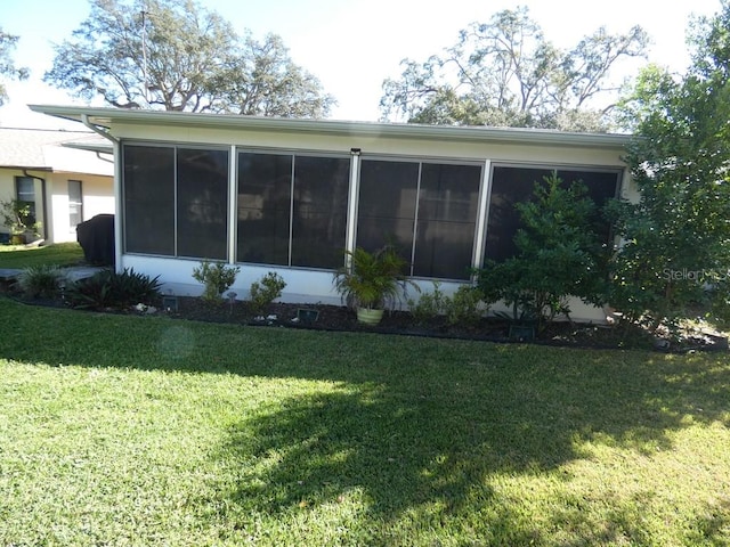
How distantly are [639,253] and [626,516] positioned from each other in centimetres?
355

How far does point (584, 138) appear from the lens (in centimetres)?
546

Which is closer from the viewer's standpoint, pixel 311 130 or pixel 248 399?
pixel 248 399

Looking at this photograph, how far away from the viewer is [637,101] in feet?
17.1

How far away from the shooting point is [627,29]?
2306 centimetres

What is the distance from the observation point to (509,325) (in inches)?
236

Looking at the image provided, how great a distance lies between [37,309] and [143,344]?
90.9 inches

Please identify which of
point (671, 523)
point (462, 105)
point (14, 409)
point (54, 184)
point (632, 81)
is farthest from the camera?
point (462, 105)

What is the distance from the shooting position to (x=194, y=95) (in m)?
25.5

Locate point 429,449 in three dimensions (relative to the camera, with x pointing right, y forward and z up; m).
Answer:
(0.43, 2.90, -1.17)

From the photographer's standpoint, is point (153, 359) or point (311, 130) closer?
point (153, 359)

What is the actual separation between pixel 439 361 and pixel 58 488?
11.0ft

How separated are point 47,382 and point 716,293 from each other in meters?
6.88

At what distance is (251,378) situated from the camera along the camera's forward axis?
3.92 m

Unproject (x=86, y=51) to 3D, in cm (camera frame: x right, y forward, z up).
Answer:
(-1524, 2388, 1212)

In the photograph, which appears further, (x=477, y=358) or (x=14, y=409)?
(x=477, y=358)

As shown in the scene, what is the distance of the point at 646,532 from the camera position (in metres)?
2.25

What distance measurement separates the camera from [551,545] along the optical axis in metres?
2.13

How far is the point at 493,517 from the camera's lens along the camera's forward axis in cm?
229

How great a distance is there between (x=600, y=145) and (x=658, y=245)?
1501mm

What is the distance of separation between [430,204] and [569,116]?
20757mm

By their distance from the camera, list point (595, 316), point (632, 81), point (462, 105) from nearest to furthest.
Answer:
1. point (632, 81)
2. point (595, 316)
3. point (462, 105)

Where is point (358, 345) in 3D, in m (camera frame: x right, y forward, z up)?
(-0.07, 5.03, -0.83)
